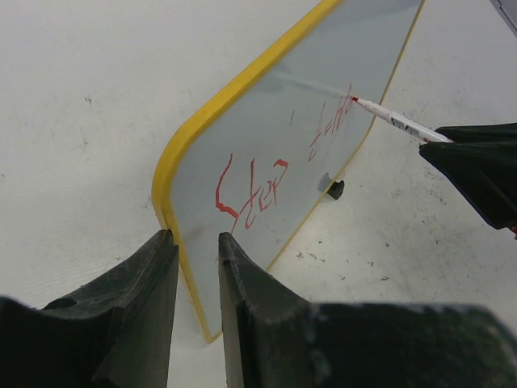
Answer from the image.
the board at (260, 151) offset from gripper (L/R)	0.033 m to the right
left or right the marker at (419, 131)	right
